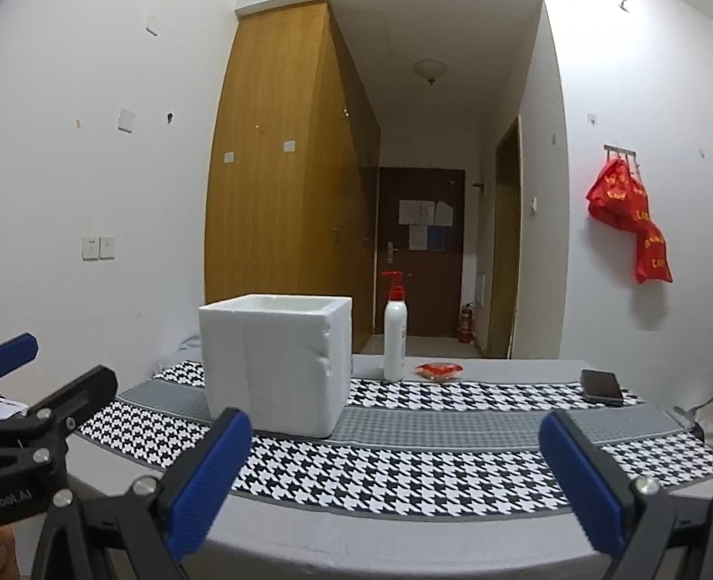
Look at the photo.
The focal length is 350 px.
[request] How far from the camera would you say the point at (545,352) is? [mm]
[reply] 1553 millimeters or so.
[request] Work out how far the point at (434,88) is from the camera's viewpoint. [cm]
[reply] The point at (434,88) sits about 277 centimeters away.
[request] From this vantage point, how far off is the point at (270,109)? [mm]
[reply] The depth is 1645 millimeters.
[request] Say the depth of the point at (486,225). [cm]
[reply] Approximately 326 centimeters.
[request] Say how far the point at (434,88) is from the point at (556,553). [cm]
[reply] They're about 338 centimeters apart.
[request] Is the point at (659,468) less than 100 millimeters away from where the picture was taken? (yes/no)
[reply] No
